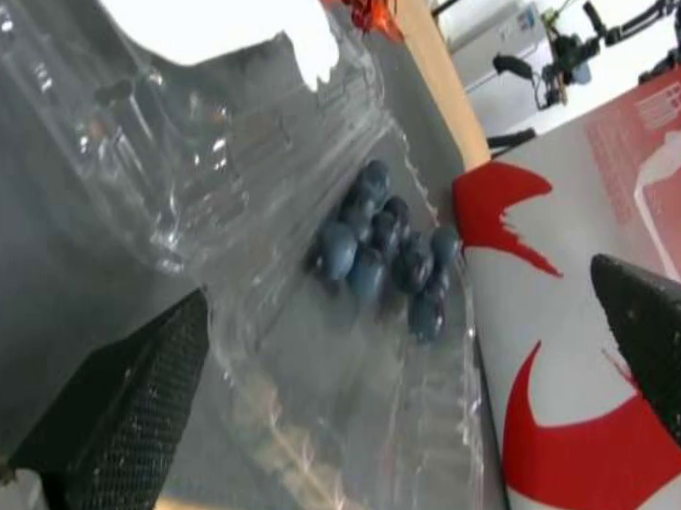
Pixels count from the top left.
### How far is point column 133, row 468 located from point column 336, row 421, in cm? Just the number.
11

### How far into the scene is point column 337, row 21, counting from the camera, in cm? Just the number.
31

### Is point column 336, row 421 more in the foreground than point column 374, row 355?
Yes.

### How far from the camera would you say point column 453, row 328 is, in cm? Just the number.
36

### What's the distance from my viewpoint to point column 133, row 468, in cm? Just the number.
8

